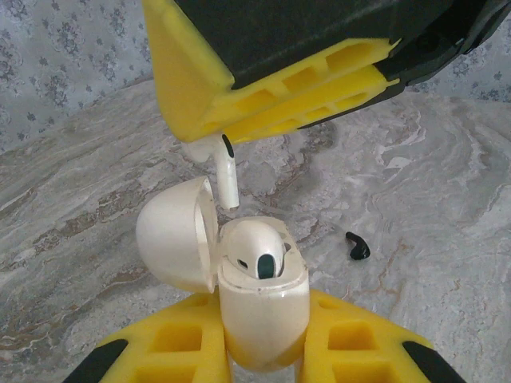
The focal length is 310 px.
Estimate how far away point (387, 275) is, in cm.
25.5
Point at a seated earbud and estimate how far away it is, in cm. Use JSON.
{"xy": [256, 253], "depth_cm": 6.5}
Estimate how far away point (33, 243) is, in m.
0.30
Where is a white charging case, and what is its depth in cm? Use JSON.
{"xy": [263, 307], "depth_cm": 6.1}
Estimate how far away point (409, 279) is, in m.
0.25
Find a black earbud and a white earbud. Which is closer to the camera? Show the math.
Black earbud: at (358, 248), depth ~ 26.7 cm
White earbud: at (227, 177), depth ~ 9.7 cm
Compare the depths: 9.7 < 26.7
Closer: white earbud
